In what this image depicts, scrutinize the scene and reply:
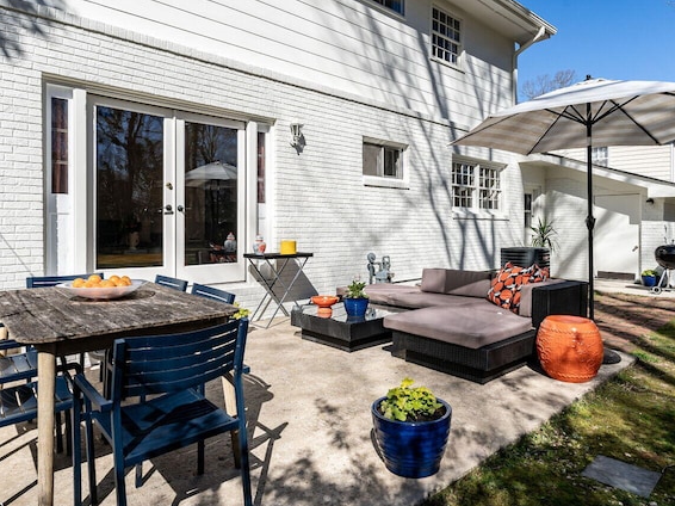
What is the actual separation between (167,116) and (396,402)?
447 cm

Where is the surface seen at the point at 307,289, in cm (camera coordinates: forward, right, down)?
(678, -45, 54)

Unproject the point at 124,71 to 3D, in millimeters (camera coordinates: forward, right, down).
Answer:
(4927, -2301, -1969)

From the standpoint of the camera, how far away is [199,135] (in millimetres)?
5698

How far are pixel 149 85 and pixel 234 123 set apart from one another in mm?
1199

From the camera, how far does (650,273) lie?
9.94 metres

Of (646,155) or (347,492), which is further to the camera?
(646,155)

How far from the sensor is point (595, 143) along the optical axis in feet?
17.5

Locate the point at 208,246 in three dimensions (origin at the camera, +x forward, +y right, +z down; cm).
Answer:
(581, -164, -8)

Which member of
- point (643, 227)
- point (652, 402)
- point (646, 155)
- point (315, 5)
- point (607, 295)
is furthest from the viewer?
point (646, 155)

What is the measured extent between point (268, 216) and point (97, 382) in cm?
313

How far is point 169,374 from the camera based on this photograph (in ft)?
6.13

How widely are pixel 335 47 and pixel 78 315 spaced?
6113 mm

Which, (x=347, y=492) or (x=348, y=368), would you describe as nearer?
(x=347, y=492)

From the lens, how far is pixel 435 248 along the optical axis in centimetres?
880

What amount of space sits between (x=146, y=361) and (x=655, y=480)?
2.68m

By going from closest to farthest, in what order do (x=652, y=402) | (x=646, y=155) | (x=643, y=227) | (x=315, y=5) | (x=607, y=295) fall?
(x=652, y=402) → (x=315, y=5) → (x=607, y=295) → (x=643, y=227) → (x=646, y=155)

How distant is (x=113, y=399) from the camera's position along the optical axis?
1.77 meters

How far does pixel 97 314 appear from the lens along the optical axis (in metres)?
2.28

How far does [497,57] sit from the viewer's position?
1026 centimetres

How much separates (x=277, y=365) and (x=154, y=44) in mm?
3804

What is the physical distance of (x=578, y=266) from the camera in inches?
459
